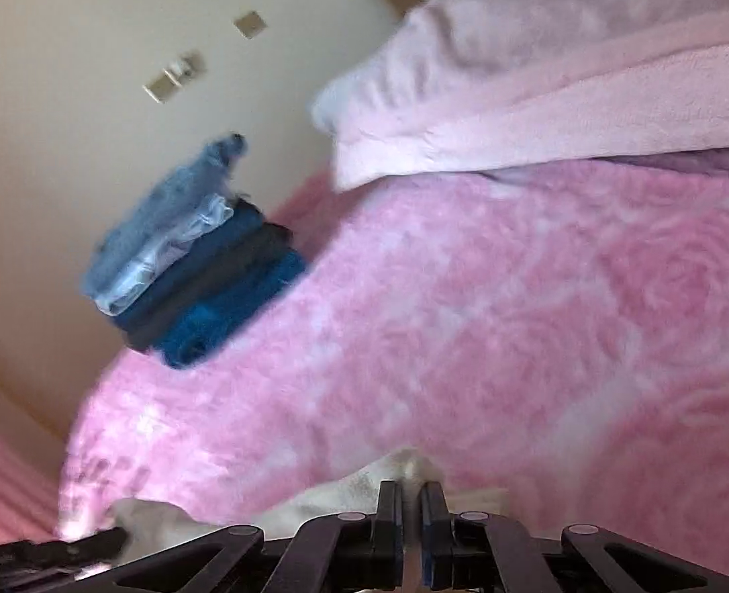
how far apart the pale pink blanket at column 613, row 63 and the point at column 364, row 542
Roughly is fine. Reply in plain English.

Going straight from the pale pink blanket at column 613, row 63 to the point at column 364, row 542 covers 371 millimeters.

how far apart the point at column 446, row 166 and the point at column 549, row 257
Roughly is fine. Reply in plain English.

Going straight from the point at column 446, row 166 to the point at column 549, row 257 covers 255 millimeters.

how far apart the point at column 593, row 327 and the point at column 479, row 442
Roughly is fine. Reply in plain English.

Going straight from the point at column 593, row 327 to the point at column 479, row 442 covers 94 millimeters.

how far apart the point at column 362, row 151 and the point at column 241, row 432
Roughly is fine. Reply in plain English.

Going straight from the point at column 362, row 151 to the point at column 241, row 432 covers 415 millimeters.

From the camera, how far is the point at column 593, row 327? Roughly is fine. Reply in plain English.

The range from the camera to the point at column 593, row 327 is 268 millimeters.

